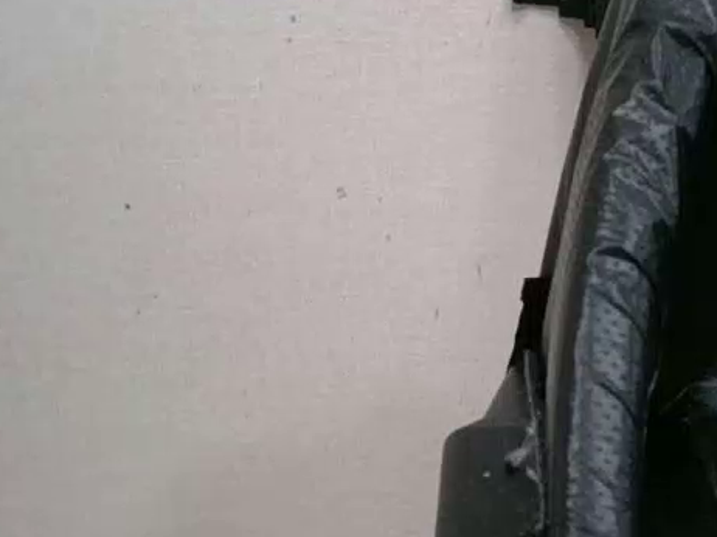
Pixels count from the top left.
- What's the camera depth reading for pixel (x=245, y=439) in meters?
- 0.472 metres
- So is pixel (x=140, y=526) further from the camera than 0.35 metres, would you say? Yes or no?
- yes
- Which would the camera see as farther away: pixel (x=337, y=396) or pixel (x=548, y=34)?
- pixel (x=337, y=396)
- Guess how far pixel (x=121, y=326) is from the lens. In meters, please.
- 0.450 metres
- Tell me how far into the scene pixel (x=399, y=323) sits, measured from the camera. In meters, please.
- 0.449 metres
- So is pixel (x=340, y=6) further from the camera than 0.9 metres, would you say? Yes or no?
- no
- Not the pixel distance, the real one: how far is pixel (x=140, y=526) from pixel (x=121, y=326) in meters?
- 0.103 metres
